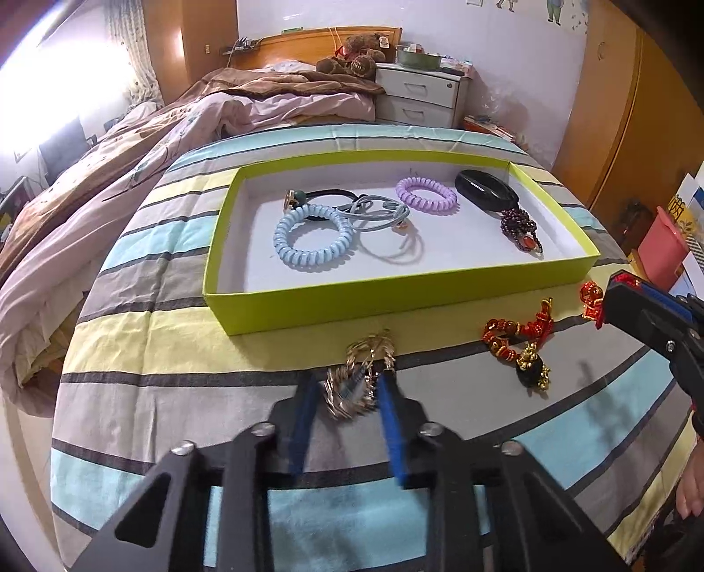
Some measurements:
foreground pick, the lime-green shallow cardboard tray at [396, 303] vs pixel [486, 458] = Pixel [486, 458].
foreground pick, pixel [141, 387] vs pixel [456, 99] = Pixel [141, 387].
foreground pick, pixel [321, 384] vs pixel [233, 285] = Pixel [321, 384].
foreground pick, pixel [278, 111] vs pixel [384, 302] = Pixel [384, 302].
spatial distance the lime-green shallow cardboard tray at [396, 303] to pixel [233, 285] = 0.097 metres.
